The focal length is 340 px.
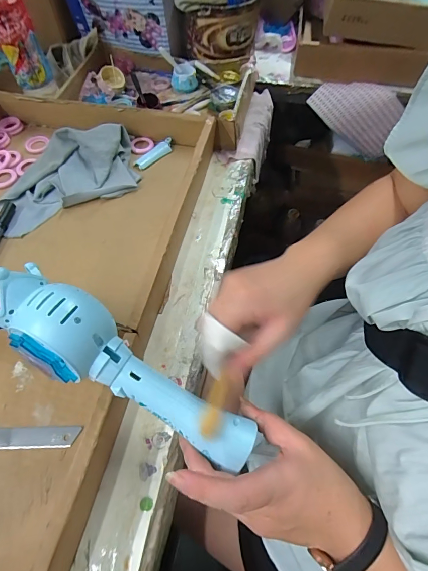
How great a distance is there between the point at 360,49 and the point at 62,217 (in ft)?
1.83

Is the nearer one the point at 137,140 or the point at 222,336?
the point at 222,336

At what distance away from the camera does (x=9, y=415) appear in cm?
31.8

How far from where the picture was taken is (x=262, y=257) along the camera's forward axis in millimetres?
1038

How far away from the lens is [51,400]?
0.33 metres

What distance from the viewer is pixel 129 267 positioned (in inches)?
16.06

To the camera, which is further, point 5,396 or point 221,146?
point 221,146

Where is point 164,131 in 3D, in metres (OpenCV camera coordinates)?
(-0.077, -0.235, 0.515)

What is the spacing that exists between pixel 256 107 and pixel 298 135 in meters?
0.35

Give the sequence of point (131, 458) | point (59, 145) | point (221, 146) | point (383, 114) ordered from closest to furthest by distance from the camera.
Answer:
1. point (131, 458)
2. point (59, 145)
3. point (221, 146)
4. point (383, 114)

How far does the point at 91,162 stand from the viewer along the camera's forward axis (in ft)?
1.55

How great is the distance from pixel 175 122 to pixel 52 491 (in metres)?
0.47

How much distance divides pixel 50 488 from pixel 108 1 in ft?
2.21

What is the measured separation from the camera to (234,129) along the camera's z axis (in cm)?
49.7

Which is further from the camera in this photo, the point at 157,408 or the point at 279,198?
the point at 279,198

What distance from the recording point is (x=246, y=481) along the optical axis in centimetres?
22.3

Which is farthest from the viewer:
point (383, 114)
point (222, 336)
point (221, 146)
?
point (383, 114)

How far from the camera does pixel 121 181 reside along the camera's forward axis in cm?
46.8

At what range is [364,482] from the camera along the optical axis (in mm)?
290

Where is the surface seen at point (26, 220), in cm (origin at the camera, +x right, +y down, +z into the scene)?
(-24.9, -8.6, 44.1)

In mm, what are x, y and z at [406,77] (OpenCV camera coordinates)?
(337, -367, 614)

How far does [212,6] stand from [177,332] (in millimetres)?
516

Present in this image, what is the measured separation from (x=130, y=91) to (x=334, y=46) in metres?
0.36
